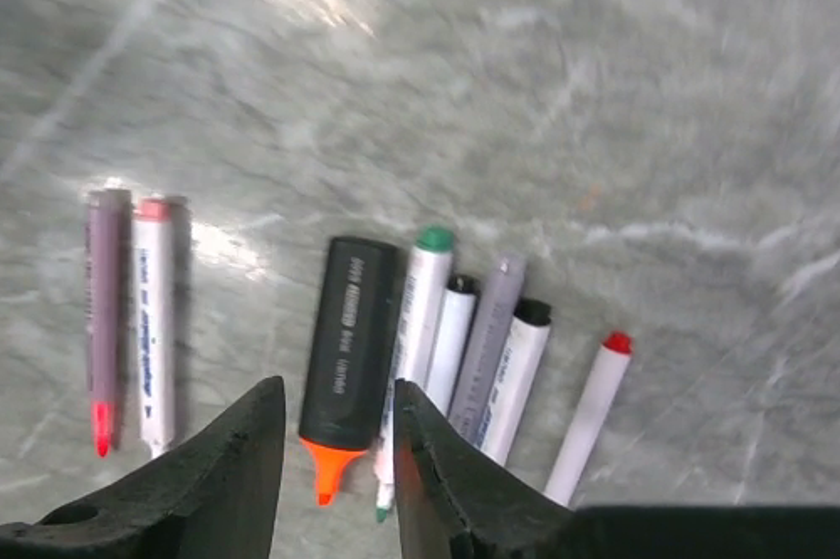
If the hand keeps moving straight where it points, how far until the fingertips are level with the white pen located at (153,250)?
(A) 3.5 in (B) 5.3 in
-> A
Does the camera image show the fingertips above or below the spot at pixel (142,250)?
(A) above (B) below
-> B
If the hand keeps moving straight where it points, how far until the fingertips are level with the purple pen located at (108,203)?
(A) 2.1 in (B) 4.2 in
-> B
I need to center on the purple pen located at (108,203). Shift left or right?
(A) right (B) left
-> B
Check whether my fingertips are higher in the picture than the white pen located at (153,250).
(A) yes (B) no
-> B
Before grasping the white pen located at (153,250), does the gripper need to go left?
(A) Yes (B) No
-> A
